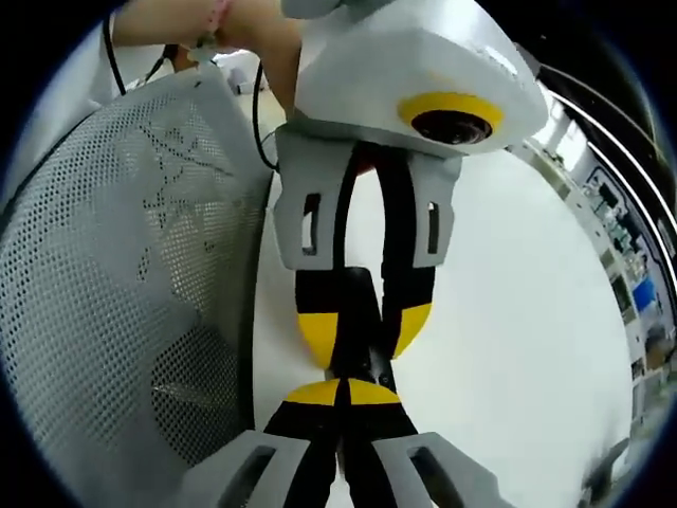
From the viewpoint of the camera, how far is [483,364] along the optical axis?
5.93 inches

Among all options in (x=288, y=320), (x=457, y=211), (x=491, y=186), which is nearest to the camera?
(x=288, y=320)

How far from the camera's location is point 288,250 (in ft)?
0.309

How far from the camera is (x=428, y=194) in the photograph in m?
0.101

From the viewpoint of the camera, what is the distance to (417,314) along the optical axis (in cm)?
12.2

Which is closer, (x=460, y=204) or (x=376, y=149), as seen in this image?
(x=376, y=149)

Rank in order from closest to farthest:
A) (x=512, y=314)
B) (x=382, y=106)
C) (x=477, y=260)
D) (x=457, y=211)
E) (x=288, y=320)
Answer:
(x=382, y=106)
(x=288, y=320)
(x=512, y=314)
(x=477, y=260)
(x=457, y=211)

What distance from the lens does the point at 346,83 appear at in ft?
0.126

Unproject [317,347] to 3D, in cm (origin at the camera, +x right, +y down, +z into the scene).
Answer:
(-1.3, 4.3, 11.7)

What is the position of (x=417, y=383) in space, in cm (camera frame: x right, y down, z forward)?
(5.4, 8.0, 13.7)

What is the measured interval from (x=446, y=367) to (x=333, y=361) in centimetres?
9.0

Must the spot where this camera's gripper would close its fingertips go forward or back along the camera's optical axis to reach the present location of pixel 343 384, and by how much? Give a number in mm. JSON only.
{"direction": "back", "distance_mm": 28}

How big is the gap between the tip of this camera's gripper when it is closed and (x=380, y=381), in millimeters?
19

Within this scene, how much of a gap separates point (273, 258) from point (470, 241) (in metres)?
0.218

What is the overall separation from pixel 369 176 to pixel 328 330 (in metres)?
0.220

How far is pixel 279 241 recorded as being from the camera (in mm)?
92

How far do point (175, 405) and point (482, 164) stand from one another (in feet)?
2.187

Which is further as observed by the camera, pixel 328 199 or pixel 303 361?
pixel 303 361

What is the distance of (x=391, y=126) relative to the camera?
60 mm

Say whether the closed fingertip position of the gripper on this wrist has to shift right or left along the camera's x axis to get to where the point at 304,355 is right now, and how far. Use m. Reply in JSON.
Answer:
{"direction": "left", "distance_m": 0.035}

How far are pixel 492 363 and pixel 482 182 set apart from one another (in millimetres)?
356

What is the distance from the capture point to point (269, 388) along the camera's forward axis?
120mm

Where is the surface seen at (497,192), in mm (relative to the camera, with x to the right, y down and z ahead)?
(315, -158, 347)

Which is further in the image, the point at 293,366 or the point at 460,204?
the point at 460,204

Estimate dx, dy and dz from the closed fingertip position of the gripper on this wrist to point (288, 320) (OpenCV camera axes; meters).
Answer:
(-0.048, -0.021, 0.021)

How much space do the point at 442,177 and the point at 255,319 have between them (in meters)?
0.145

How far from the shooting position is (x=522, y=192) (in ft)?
1.333
